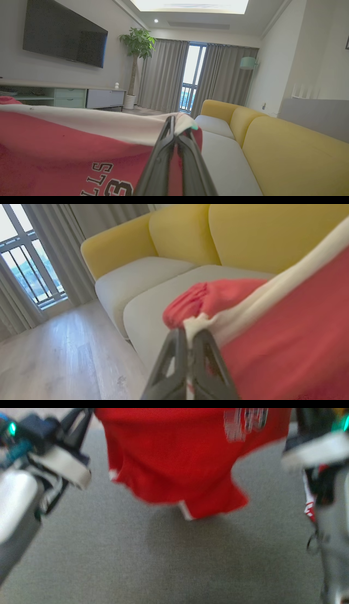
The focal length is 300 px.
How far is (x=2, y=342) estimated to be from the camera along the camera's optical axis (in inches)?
130.85

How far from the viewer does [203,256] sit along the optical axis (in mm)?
1807

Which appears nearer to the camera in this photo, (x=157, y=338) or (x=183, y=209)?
(x=157, y=338)

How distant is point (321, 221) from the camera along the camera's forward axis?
883mm

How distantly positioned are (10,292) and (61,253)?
2.190 feet

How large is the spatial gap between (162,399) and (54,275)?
3753 mm

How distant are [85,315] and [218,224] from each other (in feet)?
6.197

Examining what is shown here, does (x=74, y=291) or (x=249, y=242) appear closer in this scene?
(x=249, y=242)

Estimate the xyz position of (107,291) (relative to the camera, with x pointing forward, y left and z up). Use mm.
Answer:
(2050, 443, 72)

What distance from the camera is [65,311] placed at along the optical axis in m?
3.534

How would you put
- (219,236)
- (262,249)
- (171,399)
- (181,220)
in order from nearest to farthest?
(171,399) < (262,249) < (219,236) < (181,220)

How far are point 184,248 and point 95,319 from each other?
1.190 meters

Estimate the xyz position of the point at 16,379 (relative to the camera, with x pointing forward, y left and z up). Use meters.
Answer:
(2.147, 1.110, -0.544)

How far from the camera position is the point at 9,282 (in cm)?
329.3

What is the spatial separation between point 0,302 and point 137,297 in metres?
2.447

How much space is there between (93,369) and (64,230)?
208.5 centimetres

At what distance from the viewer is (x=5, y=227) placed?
3.330 metres

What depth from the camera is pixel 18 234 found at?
11.080ft

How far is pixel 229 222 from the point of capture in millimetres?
1410

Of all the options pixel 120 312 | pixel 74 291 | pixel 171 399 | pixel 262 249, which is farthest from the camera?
pixel 74 291

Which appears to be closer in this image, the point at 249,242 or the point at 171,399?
the point at 171,399

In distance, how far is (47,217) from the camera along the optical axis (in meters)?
3.303

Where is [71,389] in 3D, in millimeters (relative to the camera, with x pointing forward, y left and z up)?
(1674, 568, -484)
